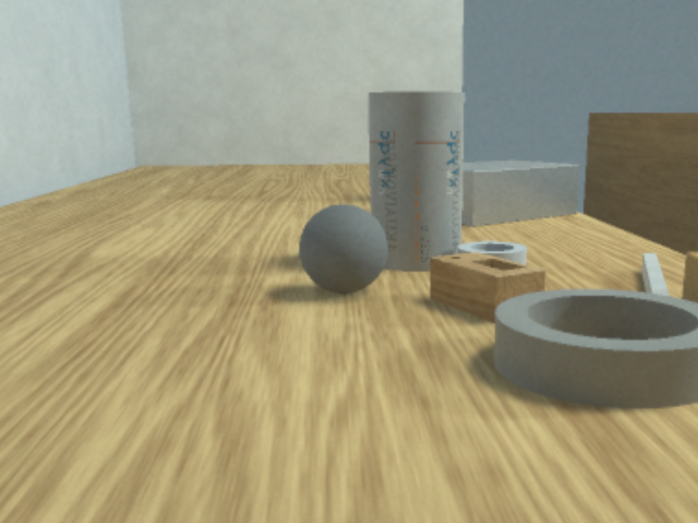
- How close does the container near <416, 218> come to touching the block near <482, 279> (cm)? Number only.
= 7.3
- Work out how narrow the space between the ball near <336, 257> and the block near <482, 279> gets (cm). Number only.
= 3.0
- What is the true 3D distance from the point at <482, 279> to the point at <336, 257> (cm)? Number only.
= 9.3
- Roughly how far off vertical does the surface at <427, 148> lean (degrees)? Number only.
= 0
